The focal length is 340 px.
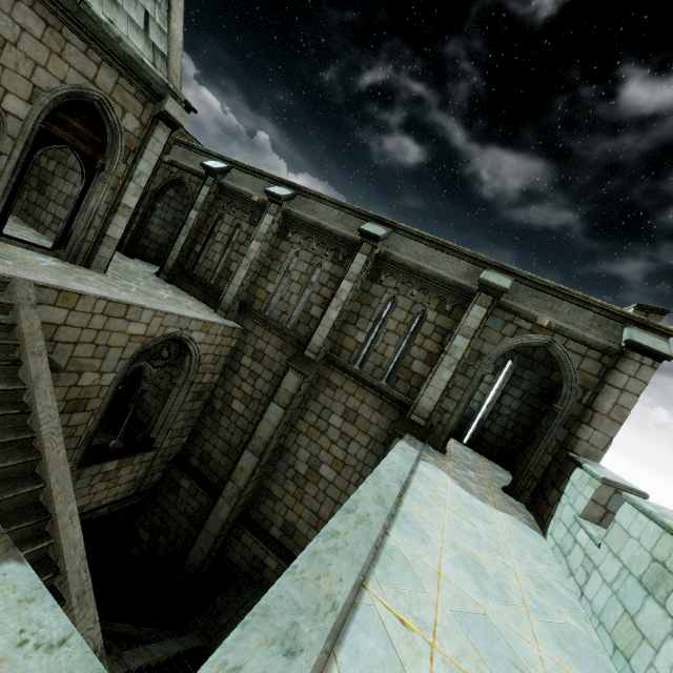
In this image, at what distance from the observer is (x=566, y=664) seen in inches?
132

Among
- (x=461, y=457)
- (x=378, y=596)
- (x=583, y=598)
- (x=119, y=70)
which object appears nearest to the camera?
(x=378, y=596)

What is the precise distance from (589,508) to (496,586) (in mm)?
3074

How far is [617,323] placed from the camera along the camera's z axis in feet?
26.8

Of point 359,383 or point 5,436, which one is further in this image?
point 359,383

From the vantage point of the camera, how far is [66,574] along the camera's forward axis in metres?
4.55

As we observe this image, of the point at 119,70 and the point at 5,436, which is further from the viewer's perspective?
the point at 119,70

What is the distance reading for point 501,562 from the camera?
4738mm

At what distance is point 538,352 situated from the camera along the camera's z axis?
37.3ft

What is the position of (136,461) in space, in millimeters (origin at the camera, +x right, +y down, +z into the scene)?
(-6172, 3839, 10367)

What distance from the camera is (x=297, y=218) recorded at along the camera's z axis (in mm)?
11242

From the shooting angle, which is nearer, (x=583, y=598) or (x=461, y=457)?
(x=583, y=598)

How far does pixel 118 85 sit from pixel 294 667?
10.4 m

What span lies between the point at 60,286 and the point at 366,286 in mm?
7430

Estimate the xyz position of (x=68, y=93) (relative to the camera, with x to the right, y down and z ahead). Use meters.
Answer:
(-5.49, -4.99, 6.90)

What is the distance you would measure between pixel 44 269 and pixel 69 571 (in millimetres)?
5620

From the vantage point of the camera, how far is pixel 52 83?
21.7ft

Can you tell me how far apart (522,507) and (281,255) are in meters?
10.0

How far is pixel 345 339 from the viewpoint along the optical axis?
415 inches

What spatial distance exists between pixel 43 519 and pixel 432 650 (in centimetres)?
522

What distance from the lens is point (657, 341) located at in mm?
7578

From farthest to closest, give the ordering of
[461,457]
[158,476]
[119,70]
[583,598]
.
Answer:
[158,476]
[461,457]
[119,70]
[583,598]

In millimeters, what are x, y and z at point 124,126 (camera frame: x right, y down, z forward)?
(-5030, -4980, 7988)
